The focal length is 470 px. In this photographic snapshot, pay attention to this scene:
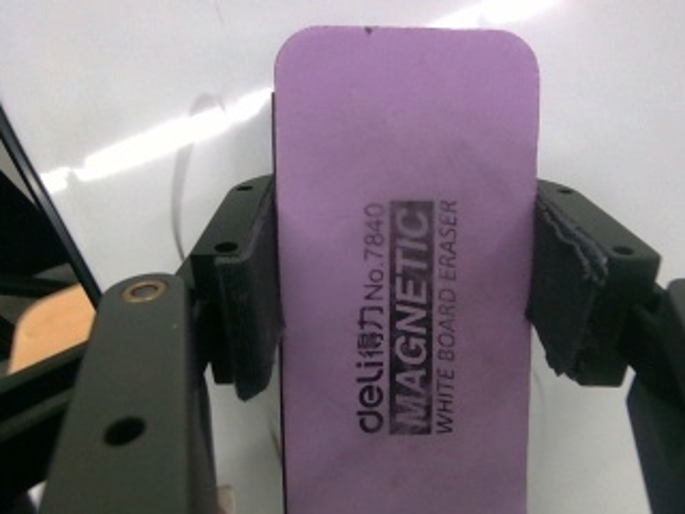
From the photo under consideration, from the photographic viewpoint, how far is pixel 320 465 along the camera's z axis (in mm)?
101

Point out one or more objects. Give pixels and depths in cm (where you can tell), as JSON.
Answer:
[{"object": "black cable", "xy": [22, 161]}, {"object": "eraser", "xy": [405, 268], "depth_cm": 9.7}, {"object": "board", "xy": [666, 95]}]

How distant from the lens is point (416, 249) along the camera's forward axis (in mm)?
97

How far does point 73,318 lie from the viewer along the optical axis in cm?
41.4

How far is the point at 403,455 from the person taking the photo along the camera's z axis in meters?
0.101

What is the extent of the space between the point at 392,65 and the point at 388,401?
0.069m

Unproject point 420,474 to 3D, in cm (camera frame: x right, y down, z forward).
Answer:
(1.7, 4.8, 10.2)

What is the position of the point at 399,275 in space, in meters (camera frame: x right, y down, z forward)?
(0.012, 0.004, 0.098)

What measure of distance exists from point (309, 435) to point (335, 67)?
0.250 feet

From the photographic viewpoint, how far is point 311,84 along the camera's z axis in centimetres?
9.1

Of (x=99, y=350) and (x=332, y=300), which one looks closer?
(x=99, y=350)

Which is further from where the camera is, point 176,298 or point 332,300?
point 332,300

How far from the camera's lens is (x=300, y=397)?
0.328 feet

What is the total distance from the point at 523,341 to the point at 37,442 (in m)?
0.090

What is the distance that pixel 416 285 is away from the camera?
9.8 cm

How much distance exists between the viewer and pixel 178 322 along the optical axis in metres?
0.069
